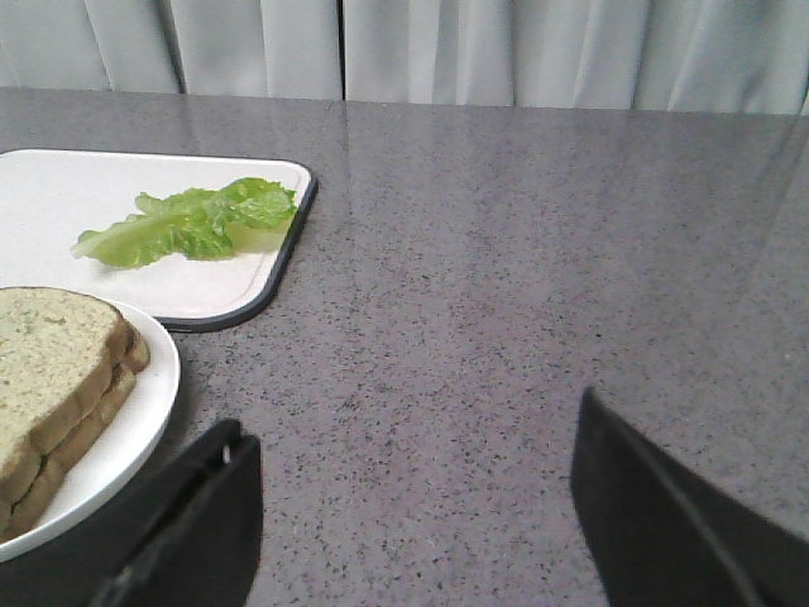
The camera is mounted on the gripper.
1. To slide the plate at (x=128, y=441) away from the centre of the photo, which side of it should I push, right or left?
right
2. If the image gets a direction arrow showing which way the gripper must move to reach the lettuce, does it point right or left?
left
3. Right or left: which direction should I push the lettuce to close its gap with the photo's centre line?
right
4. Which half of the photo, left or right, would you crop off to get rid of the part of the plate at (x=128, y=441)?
left
